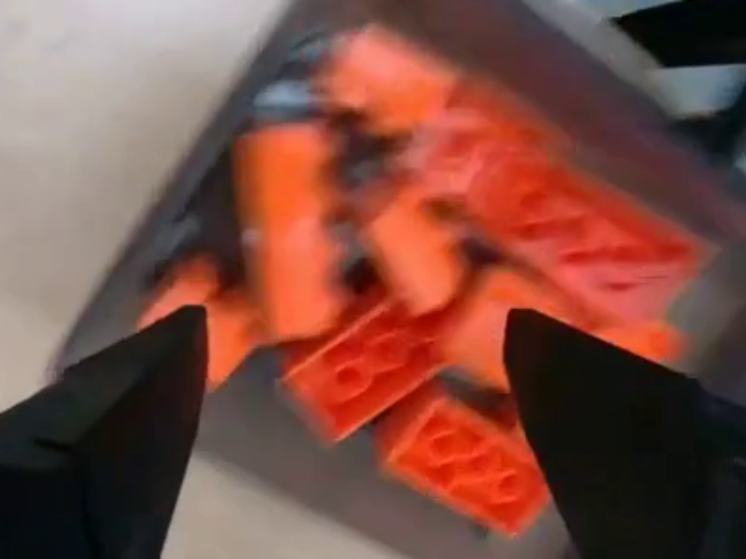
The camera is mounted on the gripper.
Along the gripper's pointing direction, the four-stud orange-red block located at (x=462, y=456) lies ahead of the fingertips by 7.8 centimetres.
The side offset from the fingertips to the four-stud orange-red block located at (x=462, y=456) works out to 4.3 centimetres right.
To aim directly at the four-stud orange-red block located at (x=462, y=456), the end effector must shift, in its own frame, down.
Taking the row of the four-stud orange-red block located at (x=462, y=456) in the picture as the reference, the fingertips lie above it.
